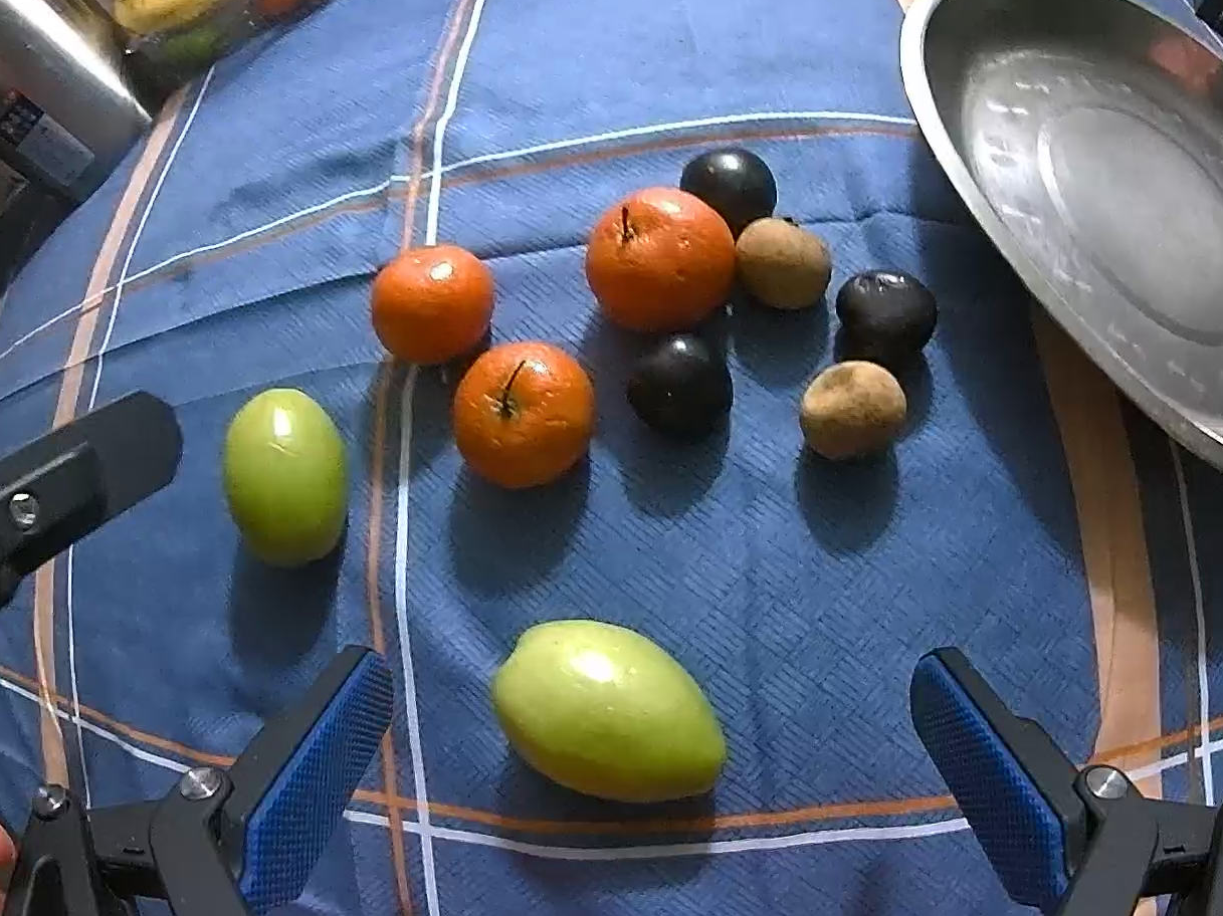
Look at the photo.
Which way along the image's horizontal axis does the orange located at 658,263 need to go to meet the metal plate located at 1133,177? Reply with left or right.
Right
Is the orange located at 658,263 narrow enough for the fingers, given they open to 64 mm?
Yes
